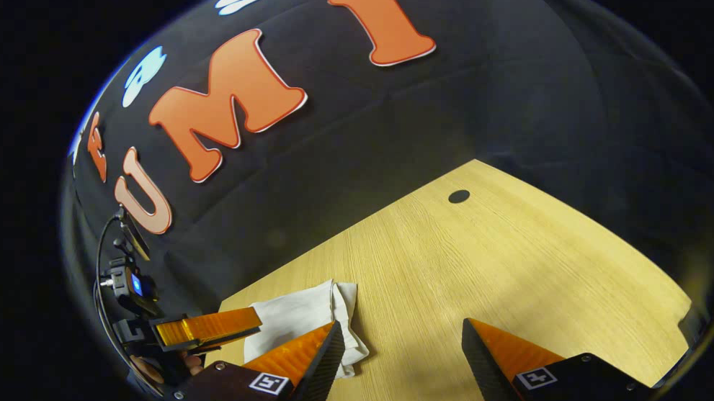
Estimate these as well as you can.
the point at [516, 297] depth: 22.4 centimeters
viewer distance to the point at [310, 205]: 57.7 centimeters
the point at [347, 291] depth: 40.1 centimeters
